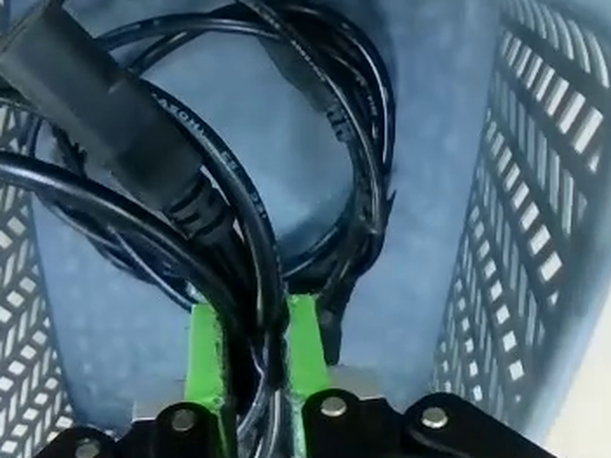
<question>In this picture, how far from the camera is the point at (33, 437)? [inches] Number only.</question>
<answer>12.5</answer>
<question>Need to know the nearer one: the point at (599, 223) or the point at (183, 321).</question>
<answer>point at (599, 223)</answer>
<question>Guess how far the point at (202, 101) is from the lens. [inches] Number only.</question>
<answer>9.9</answer>
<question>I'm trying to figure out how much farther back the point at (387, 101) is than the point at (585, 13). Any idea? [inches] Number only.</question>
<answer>5.2</answer>
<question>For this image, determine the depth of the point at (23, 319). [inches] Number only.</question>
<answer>11.5</answer>
